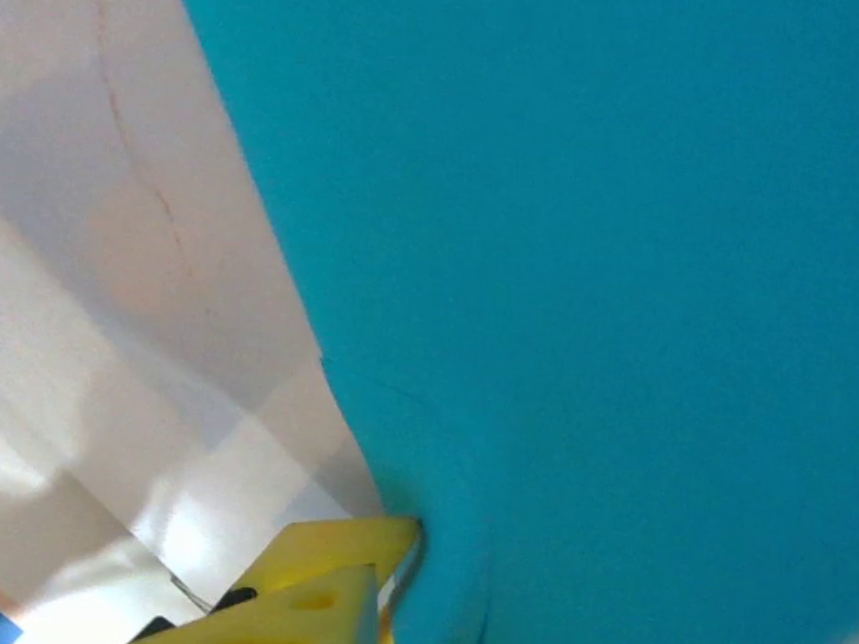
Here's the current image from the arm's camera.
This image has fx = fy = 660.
Q: How far is it from the fingertips to the paper near (645,297), in cm? No need to be exact. Just the number.
A: 5
